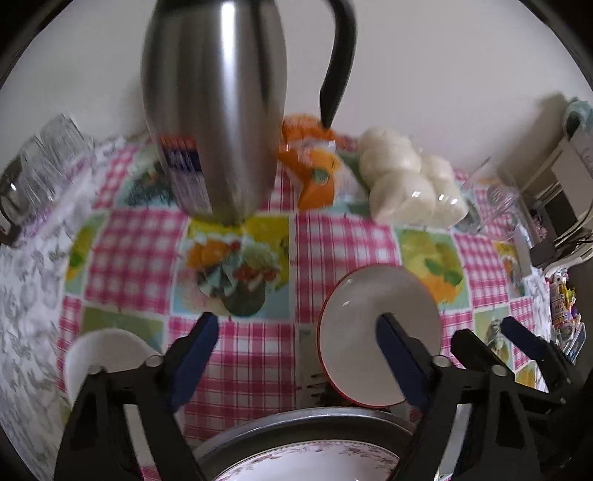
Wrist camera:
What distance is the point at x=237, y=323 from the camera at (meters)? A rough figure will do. Approximately 0.19 m
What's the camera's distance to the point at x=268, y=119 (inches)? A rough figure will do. Approximately 7 in
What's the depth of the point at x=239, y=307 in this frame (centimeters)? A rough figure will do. Approximately 20 cm
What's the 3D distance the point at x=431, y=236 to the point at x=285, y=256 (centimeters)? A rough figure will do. Approximately 20 cm
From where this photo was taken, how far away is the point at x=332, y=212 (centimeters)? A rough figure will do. Approximately 26 cm
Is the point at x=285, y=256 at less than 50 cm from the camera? Yes
